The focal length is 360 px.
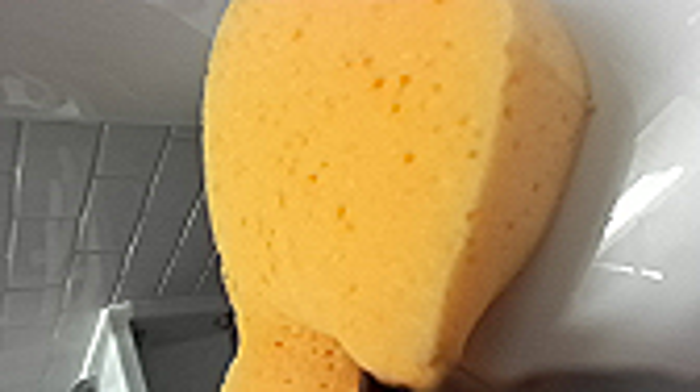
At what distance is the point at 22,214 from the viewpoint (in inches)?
19.12

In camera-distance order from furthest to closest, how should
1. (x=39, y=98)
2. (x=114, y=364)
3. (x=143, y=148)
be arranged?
(x=114, y=364)
(x=143, y=148)
(x=39, y=98)

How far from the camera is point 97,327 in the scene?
0.701m

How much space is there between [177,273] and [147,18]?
0.575 meters

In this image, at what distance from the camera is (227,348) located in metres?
0.896

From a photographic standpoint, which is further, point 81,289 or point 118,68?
point 81,289

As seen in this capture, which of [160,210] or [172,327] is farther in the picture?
[172,327]

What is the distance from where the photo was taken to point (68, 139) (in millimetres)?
451

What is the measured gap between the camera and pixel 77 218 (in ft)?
1.734

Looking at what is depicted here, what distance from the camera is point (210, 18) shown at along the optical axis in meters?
0.260

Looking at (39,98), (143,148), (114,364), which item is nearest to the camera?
(39,98)

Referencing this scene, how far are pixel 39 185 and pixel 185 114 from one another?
29.5 cm

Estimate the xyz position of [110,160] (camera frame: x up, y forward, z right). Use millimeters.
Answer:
(53, 495, -314)

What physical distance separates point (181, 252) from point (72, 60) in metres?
0.490

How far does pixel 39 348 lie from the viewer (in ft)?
2.184

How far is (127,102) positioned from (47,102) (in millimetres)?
52

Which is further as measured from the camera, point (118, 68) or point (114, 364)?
point (114, 364)

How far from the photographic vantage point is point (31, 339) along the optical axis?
25.22 inches

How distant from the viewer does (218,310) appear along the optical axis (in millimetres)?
830

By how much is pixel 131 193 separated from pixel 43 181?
0.105m

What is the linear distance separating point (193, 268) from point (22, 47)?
564 millimetres

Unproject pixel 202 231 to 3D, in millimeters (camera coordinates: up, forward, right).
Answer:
(-59, 671, -255)

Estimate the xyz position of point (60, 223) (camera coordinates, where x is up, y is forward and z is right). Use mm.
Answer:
(-34, 520, -402)
